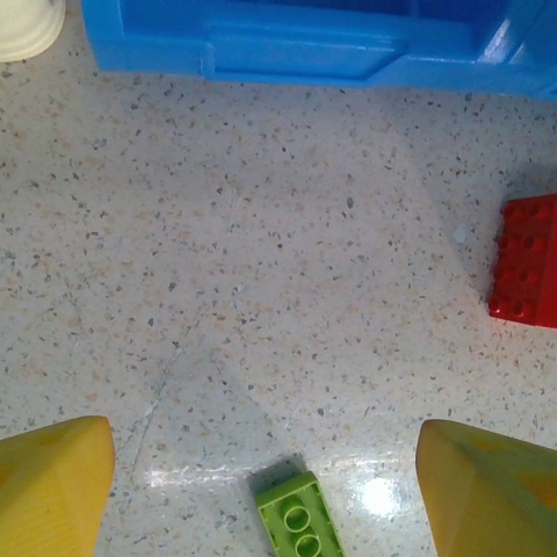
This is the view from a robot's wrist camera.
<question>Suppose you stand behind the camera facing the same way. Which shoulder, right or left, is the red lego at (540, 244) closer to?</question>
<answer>right</answer>
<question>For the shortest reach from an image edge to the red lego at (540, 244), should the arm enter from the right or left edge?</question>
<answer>right</answer>
